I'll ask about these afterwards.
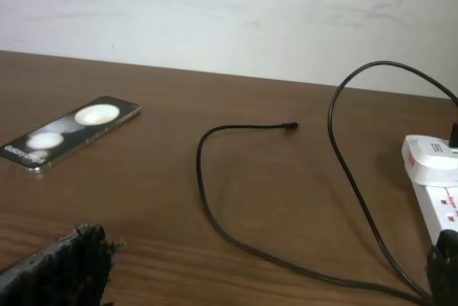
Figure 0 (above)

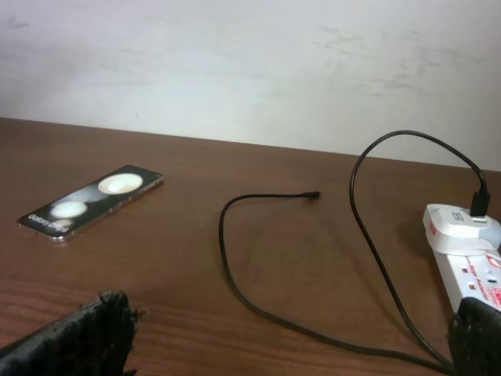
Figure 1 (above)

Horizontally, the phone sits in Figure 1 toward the left.
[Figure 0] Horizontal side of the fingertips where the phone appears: left
